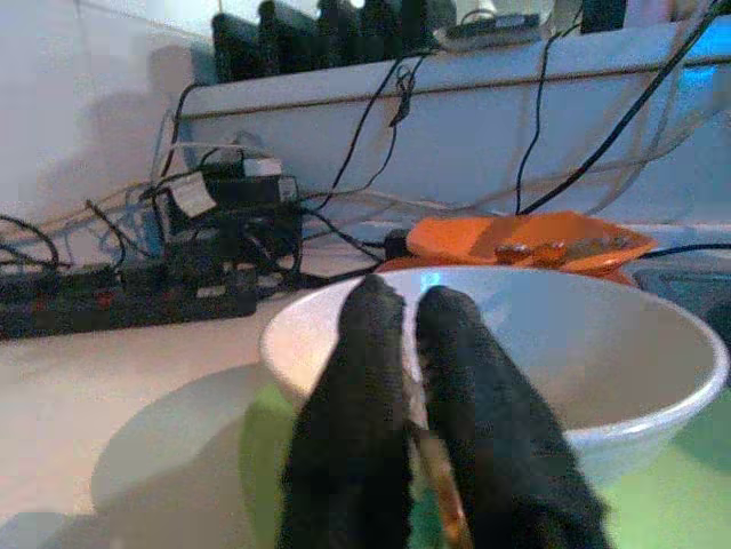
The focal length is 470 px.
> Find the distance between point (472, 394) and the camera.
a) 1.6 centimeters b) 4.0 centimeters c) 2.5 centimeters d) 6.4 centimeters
d) 6.4 centimeters
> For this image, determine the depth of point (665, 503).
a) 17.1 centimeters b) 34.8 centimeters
a) 17.1 centimeters
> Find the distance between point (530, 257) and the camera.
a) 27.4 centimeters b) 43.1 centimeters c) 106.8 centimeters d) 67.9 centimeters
a) 27.4 centimeters
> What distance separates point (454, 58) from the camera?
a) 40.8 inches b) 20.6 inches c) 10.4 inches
b) 20.6 inches
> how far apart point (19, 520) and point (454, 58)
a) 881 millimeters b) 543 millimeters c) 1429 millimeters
b) 543 millimeters
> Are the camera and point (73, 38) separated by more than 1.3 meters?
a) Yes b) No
b) No
